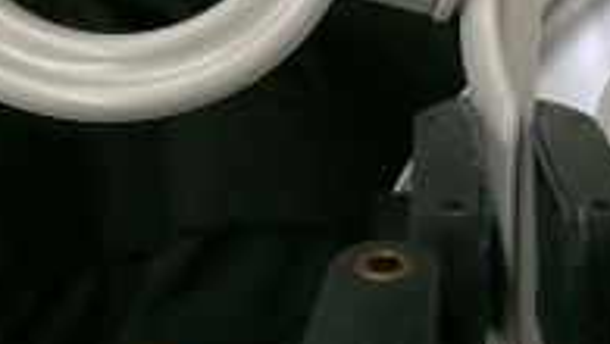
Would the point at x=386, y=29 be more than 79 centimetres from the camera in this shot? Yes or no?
no
